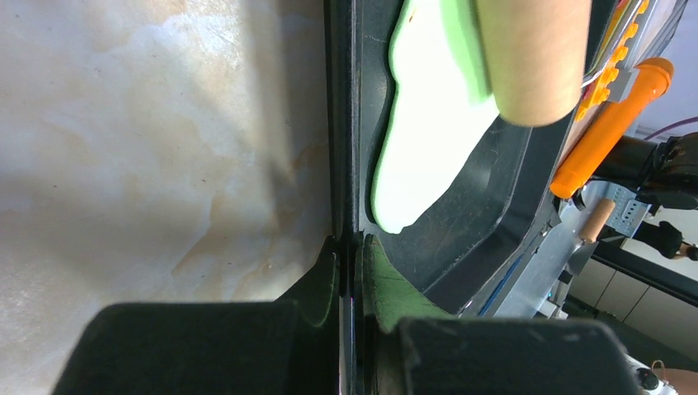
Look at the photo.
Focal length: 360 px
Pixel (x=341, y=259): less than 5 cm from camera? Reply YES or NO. NO.
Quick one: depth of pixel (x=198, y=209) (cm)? ~10.6 cm.
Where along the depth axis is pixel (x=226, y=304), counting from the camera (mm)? ~34 mm.
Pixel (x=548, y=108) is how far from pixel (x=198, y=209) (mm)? ~154 mm.
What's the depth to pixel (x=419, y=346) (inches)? ~1.3 in.
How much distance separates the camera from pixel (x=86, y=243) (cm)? ~8.7 cm.
